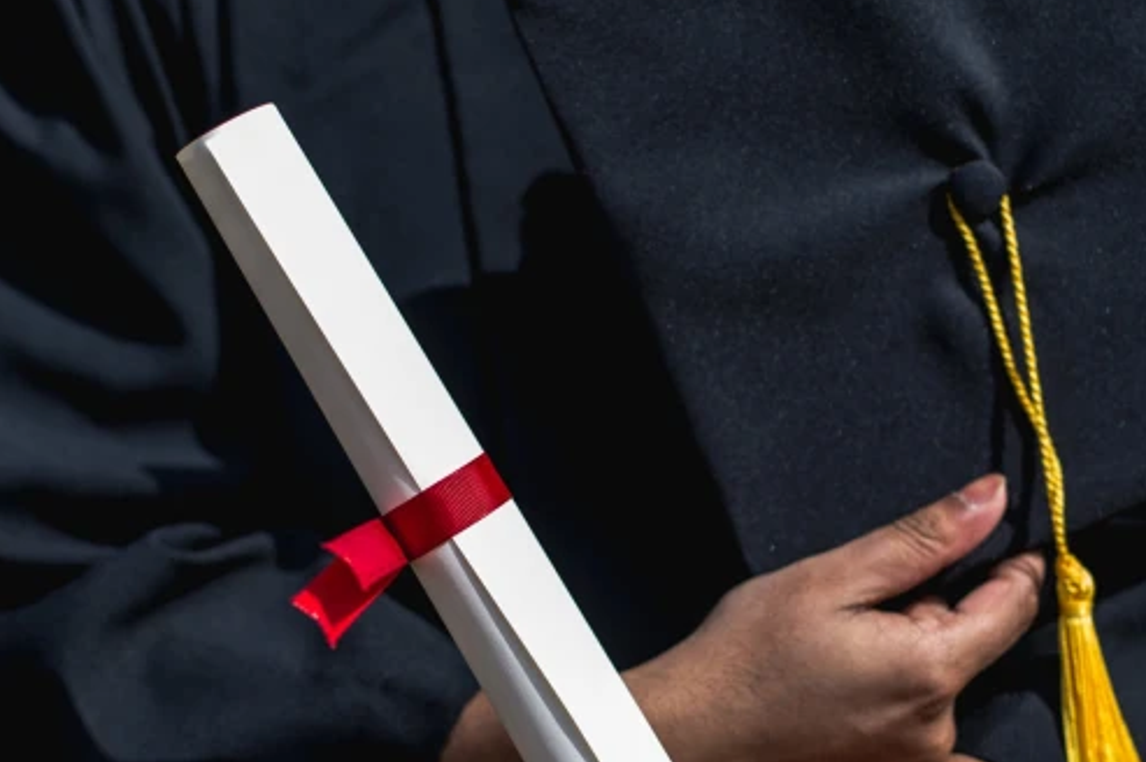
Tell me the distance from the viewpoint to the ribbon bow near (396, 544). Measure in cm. That's 63.0 centimeters.
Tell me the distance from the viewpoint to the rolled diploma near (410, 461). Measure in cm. That's 61.7 centimeters.
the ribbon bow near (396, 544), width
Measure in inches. The ribbon bow near (396, 544): about 0.5 inches.
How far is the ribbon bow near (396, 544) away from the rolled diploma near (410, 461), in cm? Roughly 2.4 centimeters in a straight line.
